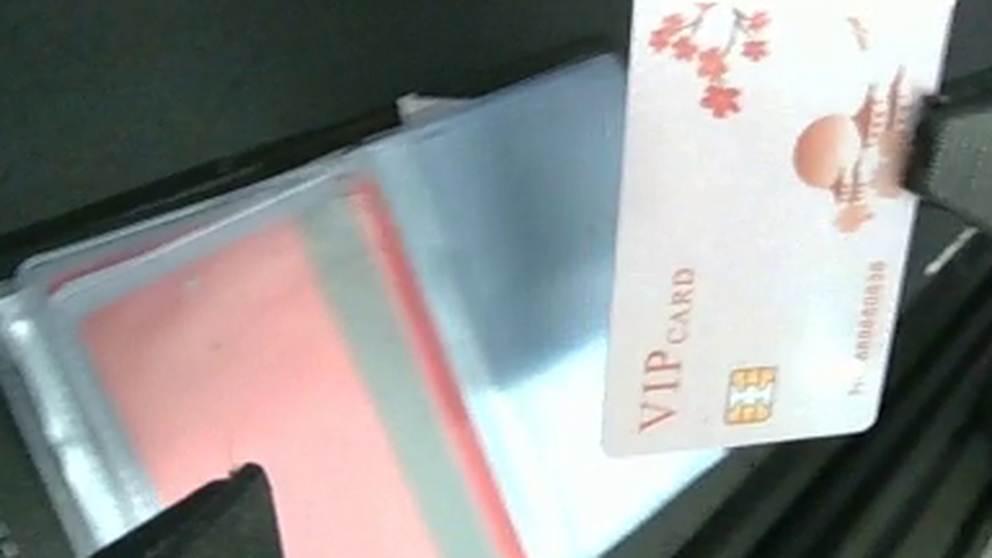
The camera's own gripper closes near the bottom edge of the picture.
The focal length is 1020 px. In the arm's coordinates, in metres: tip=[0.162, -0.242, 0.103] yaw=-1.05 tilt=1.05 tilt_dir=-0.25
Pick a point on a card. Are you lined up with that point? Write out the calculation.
Card: pixel (781, 86)
Spot straight below the gripper: (175, 489)
Gap right in the image: about 0.053 m
Gap up in the image: about 0.063 m
Image right, in the arm's axes = (cos(yaw), sin(yaw)) = (cos(-1.05), sin(-1.05)) = (0.498, -0.867)
Image up, in the arm's axes = (-sin(yaw), cos(yaw)) = (0.867, 0.498)
Move = gap right * image right + gap up * image up = 0.053 * (0.498, -0.867) + 0.063 * (0.867, 0.498) = (0.081, -0.015) m
Target = tip + move = (0.162, -0.242) + (0.081, -0.015) = (0.243, -0.257) m
Distance to move = sqrt(0.081^2 + (-0.015)^2) = 0.082 m
Lined up (within 0.02 m)? 0.082 >= 0.02, so no
